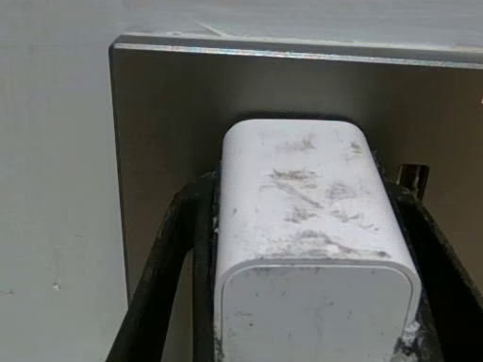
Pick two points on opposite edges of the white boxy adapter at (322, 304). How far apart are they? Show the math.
Physical size ≈ 3.0 cm
Edge pixels: (214, 300), (416, 308)
Size in pixels = √((416 − 214)² + (308 − 300)²) = 202 px
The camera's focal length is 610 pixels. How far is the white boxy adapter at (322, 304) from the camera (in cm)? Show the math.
Distance from the camera = focal length × physical size ÷ size in pixels = 610 × 3.0 ÷ 202 = 9.1 cm
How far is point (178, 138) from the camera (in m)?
0.122
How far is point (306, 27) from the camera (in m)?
0.117
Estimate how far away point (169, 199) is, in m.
0.130
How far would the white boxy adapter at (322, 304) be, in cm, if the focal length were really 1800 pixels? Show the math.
Distance from the camera = focal length × physical size ÷ size in pixels = 1800 × 3.0 ÷ 202 = 26.7 cm
